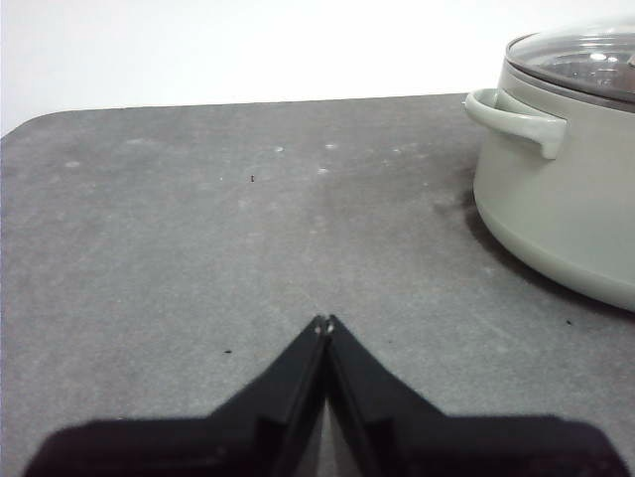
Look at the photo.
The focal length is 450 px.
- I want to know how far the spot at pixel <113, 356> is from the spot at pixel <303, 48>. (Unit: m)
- 0.56 m
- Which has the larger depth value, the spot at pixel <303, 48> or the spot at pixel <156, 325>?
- the spot at pixel <303, 48>
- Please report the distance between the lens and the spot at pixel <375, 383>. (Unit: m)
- 0.09 m
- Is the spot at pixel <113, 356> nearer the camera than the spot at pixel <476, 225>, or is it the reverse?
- the spot at pixel <113, 356>
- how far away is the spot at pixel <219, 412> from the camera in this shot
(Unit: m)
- 0.08 m
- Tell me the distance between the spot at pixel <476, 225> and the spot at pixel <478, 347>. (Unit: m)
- 0.15 m
